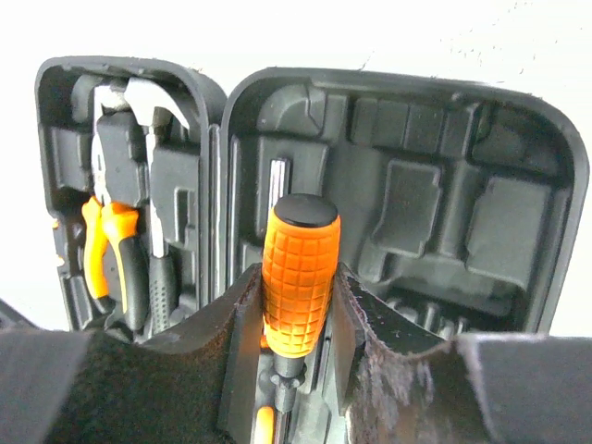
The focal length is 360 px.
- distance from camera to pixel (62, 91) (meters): 0.23
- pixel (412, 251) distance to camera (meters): 0.15
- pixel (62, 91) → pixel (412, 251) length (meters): 0.24
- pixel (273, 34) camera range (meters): 0.18
